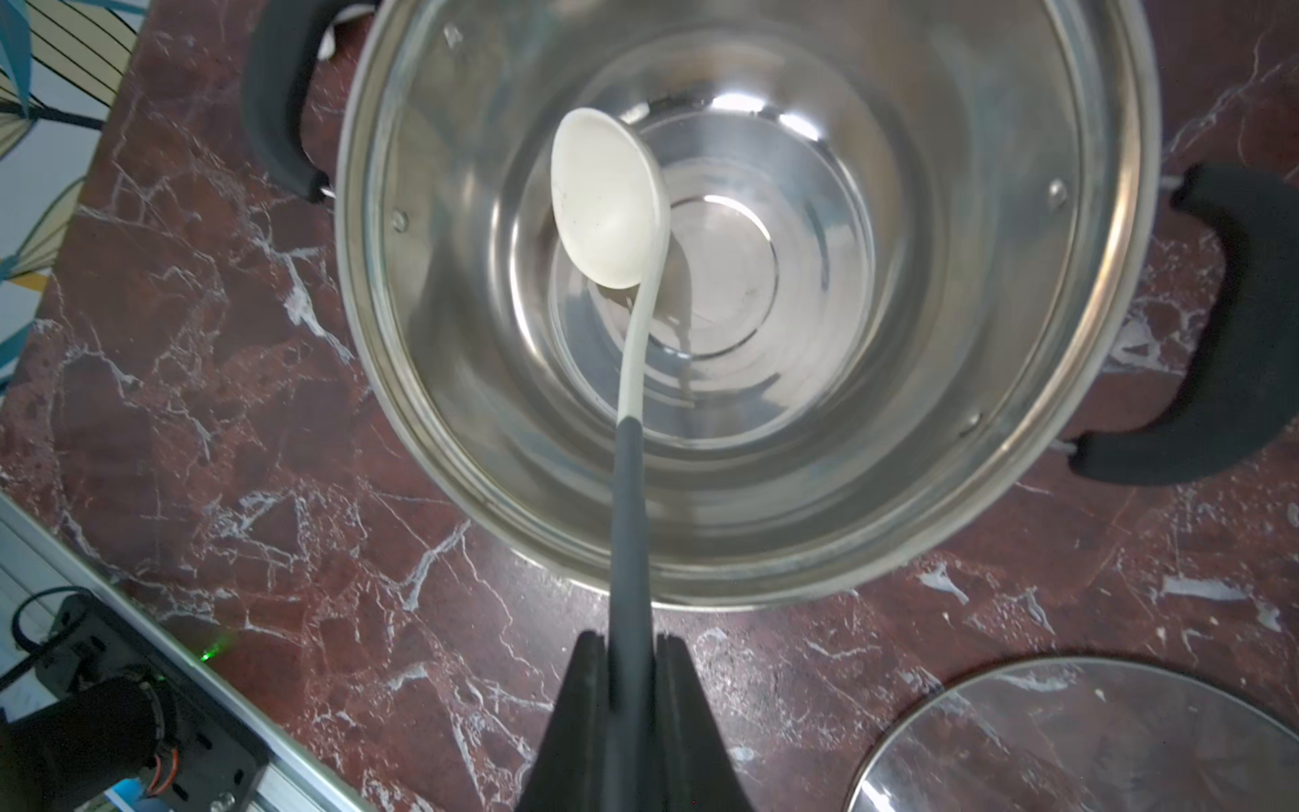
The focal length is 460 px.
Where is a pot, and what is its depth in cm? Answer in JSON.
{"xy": [985, 175], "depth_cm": 16.3}
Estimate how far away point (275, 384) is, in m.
0.320
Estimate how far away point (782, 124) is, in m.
0.248
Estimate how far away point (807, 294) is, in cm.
25.2
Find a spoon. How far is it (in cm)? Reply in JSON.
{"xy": [607, 203], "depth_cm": 21.7}
